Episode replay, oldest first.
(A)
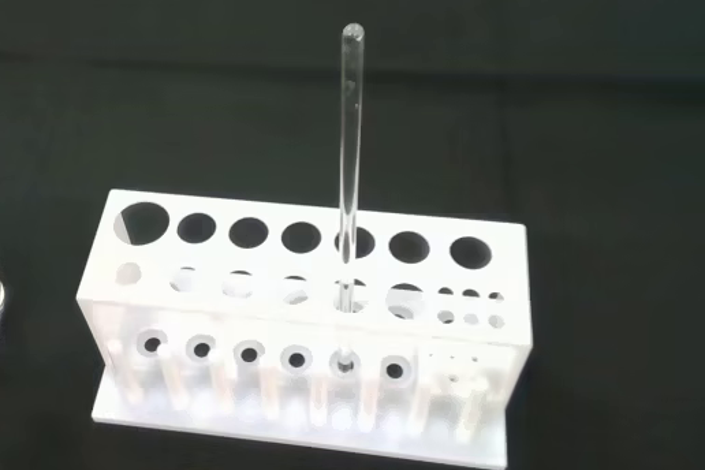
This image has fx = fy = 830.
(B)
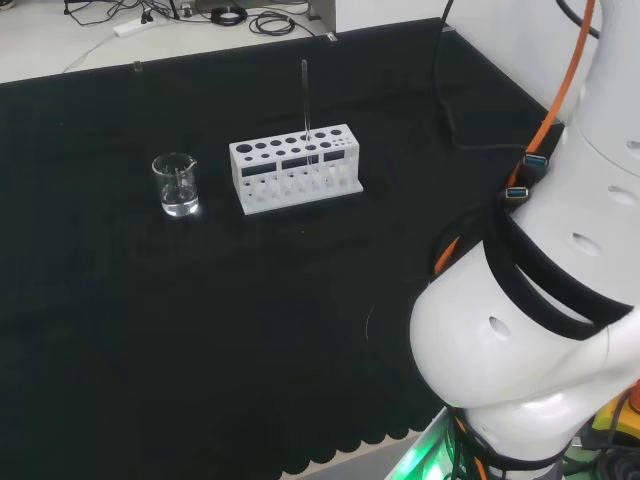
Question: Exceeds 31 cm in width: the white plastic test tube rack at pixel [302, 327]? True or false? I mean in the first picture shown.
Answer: false

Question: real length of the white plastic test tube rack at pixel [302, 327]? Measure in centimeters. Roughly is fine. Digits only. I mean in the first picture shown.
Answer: 23

